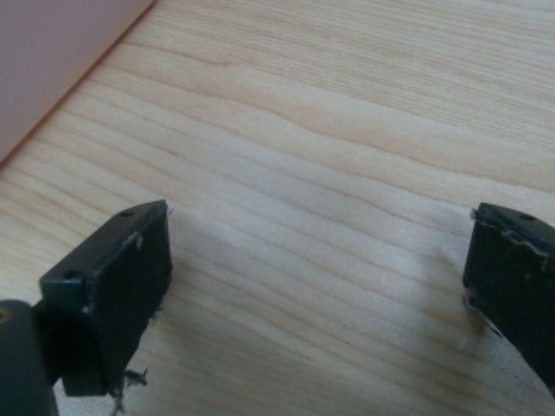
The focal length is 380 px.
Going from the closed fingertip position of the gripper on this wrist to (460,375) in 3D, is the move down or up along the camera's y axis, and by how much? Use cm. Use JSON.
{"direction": "down", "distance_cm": 2.3}

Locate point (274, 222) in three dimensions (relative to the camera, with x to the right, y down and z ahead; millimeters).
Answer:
(-1, 3, 84)

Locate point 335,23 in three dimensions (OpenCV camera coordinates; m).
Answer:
(0.017, -0.054, 0.110)

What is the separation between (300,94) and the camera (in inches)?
3.93

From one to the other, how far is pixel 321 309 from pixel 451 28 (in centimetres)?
8.8

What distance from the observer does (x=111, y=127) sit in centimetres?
9.9

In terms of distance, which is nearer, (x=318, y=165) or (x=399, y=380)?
(x=399, y=380)

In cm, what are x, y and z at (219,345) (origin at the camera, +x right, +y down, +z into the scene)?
(-1.1, 2.6, 7.2)

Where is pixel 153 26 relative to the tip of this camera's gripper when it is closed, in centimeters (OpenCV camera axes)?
(-4.8, -6.2, 0.3)

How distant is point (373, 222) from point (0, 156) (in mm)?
91

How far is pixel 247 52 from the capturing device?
0.108 m

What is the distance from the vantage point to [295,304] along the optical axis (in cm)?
7.5

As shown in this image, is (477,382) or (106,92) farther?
(106,92)

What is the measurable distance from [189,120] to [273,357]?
0.204 feet

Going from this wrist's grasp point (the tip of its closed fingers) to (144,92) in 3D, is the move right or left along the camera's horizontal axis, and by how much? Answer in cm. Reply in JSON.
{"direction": "left", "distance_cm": 4.6}

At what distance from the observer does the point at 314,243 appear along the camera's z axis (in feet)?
0.264

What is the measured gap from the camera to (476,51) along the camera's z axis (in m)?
0.101

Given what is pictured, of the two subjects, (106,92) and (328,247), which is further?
(106,92)

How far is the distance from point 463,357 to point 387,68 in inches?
2.88

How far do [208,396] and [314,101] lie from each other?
0.073 metres

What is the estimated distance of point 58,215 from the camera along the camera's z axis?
8.8 centimetres

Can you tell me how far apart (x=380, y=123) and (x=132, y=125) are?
0.064 meters

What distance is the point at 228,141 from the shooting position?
0.310 ft

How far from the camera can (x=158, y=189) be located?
0.089 m

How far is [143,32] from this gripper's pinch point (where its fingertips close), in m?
0.079
